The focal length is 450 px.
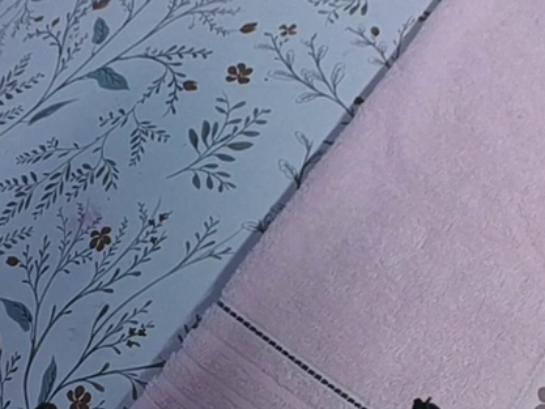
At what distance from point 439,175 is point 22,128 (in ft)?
0.88

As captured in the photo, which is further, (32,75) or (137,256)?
(32,75)

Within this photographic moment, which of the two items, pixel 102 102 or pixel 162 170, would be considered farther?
pixel 102 102

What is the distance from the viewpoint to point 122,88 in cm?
27.4

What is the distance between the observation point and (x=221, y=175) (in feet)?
0.79

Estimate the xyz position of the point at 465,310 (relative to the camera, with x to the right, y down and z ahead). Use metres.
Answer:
(0.090, 0.049, 0.190)

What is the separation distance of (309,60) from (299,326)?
15.5 cm

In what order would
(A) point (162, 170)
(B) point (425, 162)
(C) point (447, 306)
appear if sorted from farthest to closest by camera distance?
(A) point (162, 170), (B) point (425, 162), (C) point (447, 306)

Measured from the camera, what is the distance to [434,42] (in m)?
0.24

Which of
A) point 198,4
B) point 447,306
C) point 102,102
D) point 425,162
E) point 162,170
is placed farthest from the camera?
point 198,4

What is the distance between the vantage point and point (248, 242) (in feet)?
0.73

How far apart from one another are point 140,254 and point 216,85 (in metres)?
0.11

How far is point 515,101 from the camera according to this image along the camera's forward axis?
222 mm

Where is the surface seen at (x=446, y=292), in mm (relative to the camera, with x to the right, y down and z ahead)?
(81, 40, 195)

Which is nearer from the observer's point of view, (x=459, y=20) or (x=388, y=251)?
(x=388, y=251)

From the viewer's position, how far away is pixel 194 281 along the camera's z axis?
0.721 ft

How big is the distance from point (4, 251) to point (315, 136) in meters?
0.20

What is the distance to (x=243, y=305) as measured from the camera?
0.21m

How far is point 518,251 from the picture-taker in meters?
0.19

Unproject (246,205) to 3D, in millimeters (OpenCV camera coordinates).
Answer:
(-14, 1, 231)

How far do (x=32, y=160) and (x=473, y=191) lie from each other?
0.27 meters

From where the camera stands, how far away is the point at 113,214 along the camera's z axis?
0.24 meters

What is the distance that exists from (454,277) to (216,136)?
0.485 feet
